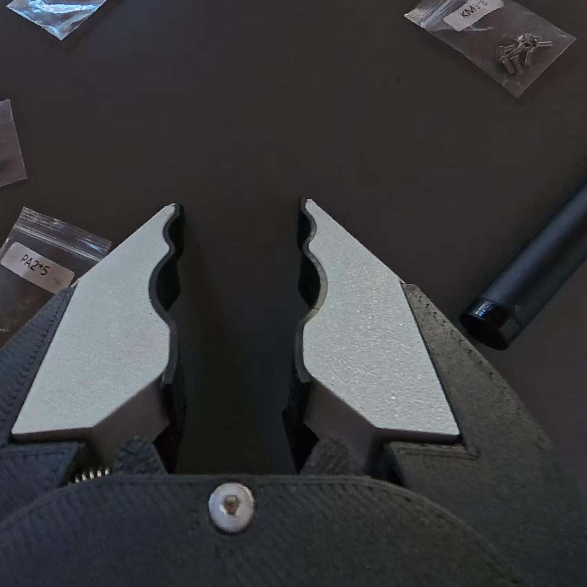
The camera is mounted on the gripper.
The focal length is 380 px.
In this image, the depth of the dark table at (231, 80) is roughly 15.6 centimeters.
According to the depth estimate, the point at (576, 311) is 15.4 centimeters from the camera.
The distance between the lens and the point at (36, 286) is 13.7 centimeters.
